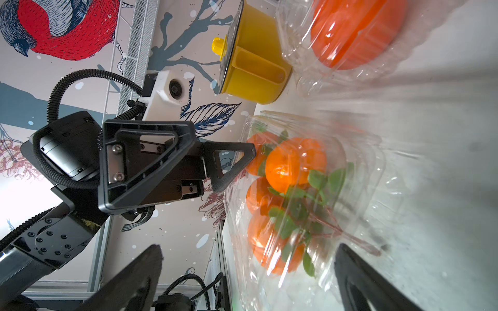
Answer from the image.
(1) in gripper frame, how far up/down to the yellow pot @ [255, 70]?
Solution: 7.3 cm up
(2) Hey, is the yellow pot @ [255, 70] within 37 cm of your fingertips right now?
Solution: yes
